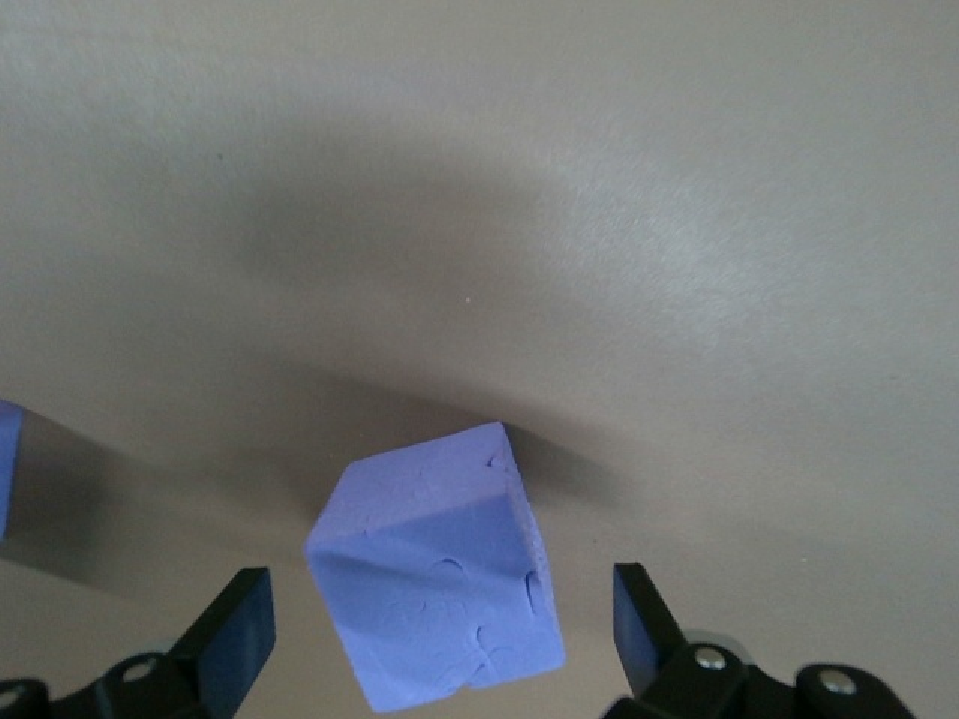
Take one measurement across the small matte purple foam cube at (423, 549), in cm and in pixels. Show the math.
True span ≈ 7.7 cm
Edge pixels: (396, 451), (462, 685)
Apparent span = √((462 − 396)² + (685 − 451)²) = 243 px
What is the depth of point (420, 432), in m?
0.211
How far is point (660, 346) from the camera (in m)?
0.201
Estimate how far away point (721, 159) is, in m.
0.186
